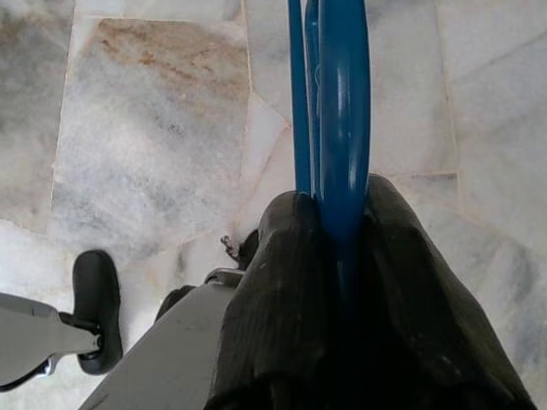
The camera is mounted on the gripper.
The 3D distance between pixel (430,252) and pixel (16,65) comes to 803 millimeters.
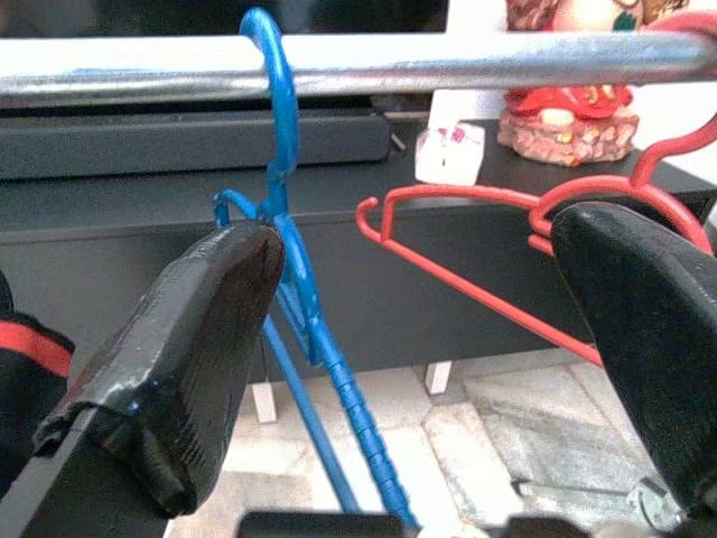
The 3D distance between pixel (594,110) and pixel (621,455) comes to 709 millimeters.
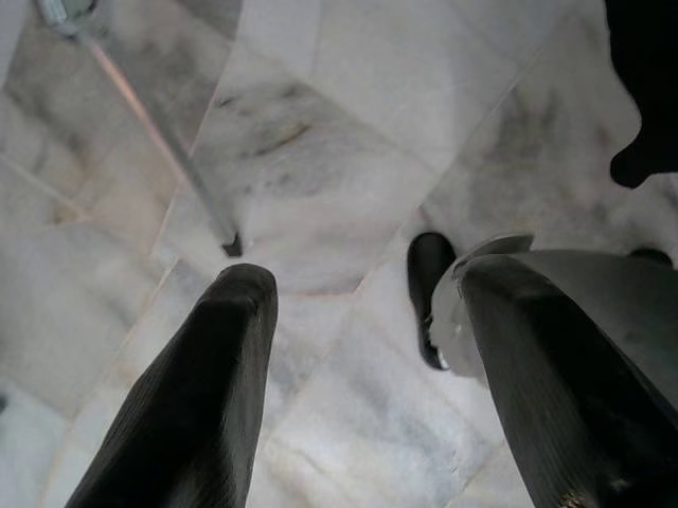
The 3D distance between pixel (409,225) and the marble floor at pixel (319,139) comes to 181 millimeters.
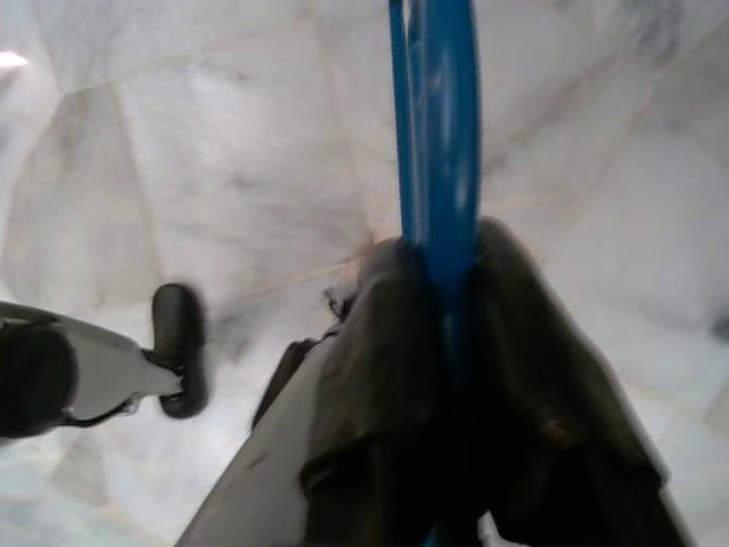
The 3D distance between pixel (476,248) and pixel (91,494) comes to 834 millimeters.
